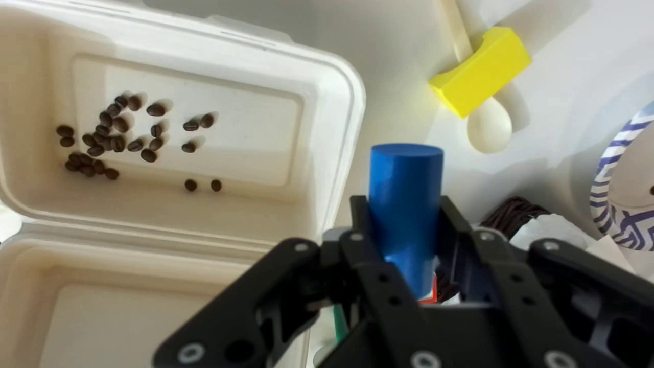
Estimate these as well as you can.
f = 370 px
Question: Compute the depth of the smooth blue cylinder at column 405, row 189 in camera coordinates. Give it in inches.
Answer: 6

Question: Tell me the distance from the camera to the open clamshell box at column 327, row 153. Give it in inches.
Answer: 11

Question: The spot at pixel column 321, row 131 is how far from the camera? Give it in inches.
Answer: 11

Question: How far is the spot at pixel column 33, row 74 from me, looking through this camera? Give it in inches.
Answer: 10

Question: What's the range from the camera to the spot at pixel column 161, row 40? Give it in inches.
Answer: 10

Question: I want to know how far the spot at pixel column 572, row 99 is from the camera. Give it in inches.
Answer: 12

